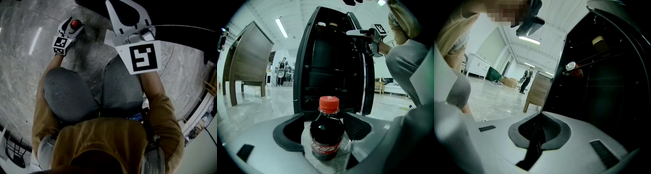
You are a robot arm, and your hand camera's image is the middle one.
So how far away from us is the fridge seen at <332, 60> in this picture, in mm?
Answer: 526 millimeters
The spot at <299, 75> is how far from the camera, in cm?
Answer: 20.5 centimeters
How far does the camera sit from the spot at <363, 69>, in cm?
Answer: 26.1 centimeters
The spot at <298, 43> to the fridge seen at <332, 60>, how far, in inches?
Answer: 151.7 inches
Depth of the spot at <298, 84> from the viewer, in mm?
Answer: 205 millimeters
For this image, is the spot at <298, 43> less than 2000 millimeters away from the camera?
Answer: no
